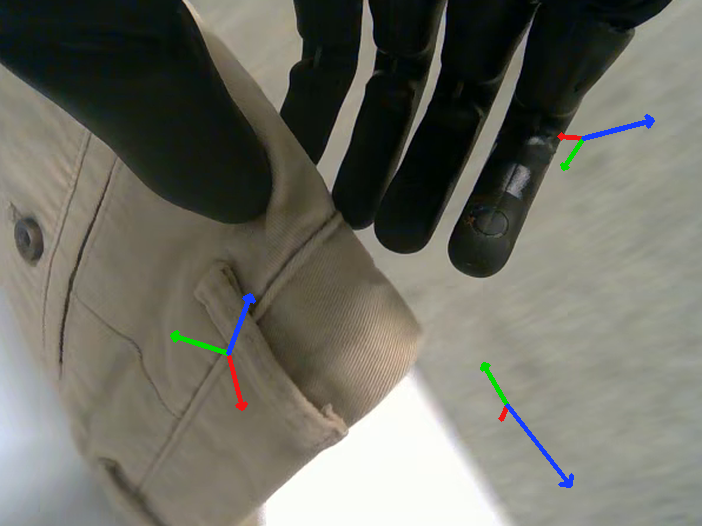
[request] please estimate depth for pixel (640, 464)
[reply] Pixel (640, 464) appears at a camera distance of 623 mm.
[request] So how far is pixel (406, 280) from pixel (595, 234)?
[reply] As the crow flies, pixel (406, 280) to pixel (595, 234) is 278 mm.
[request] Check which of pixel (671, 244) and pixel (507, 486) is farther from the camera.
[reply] Between pixel (671, 244) and pixel (507, 486), the greater distance from the camera belongs to pixel (507, 486).
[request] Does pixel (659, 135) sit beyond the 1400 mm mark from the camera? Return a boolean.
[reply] false
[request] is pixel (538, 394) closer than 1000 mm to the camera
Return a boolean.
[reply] true
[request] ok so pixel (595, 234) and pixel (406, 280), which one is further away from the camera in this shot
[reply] When pixel (595, 234) and pixel (406, 280) are compared by camera distance, the farther is pixel (406, 280).
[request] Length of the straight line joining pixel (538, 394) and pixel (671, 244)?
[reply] From pixel (538, 394) to pixel (671, 244) it is 266 mm.
